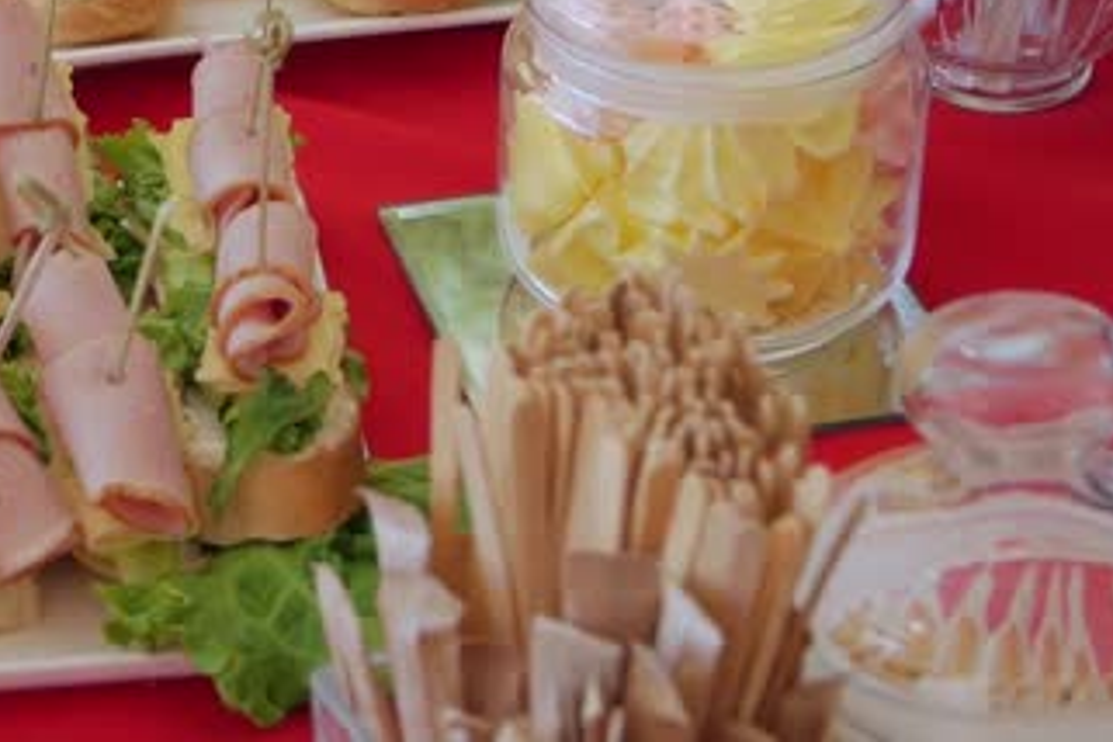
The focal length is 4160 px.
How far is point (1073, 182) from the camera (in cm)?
122.6
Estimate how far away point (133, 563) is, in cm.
106.2
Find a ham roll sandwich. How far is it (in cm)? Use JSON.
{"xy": [244, 310], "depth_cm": 109.0}
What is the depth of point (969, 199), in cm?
122.1
